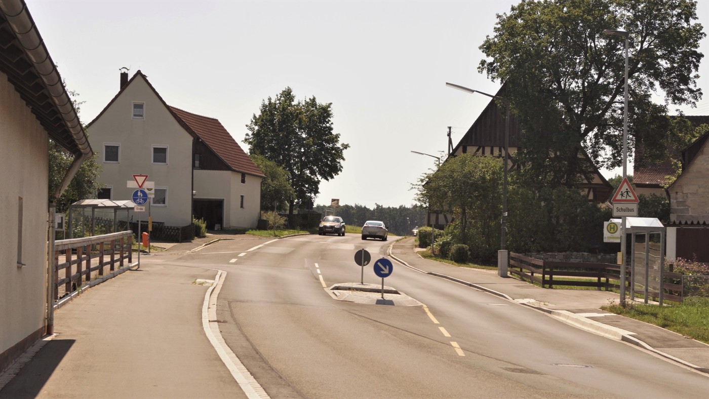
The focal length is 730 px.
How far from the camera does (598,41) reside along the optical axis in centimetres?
4484

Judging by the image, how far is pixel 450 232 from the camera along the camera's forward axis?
153 feet

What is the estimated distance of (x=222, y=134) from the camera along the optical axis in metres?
67.1

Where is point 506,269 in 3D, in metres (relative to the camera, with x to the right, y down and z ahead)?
(7.02, 3.22, 33.84)

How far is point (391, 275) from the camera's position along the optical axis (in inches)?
1299

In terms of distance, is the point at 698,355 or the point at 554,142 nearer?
the point at 698,355

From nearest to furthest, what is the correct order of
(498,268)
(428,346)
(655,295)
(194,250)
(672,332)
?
(428,346)
(672,332)
(655,295)
(498,268)
(194,250)

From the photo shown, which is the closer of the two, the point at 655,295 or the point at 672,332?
the point at 672,332

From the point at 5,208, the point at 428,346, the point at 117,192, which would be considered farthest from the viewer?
the point at 117,192

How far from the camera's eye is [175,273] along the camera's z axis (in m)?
25.7

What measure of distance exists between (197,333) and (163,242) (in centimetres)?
3344

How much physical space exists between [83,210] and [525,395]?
78.5 ft

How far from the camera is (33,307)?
11.2 m

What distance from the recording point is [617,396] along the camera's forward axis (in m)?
10.2

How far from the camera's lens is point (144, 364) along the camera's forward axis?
10.2m

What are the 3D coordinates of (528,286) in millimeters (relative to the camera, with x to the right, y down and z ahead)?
(7013, 3512, 29391)

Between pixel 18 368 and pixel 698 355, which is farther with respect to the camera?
pixel 698 355

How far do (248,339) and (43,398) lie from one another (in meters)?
5.49

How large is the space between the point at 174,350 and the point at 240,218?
49894 millimetres

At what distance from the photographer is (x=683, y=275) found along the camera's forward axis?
24406 mm

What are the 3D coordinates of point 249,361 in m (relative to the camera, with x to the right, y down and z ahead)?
(-1.59, 2.46, 11.13)

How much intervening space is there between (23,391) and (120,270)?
606 inches

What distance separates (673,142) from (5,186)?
44860 mm
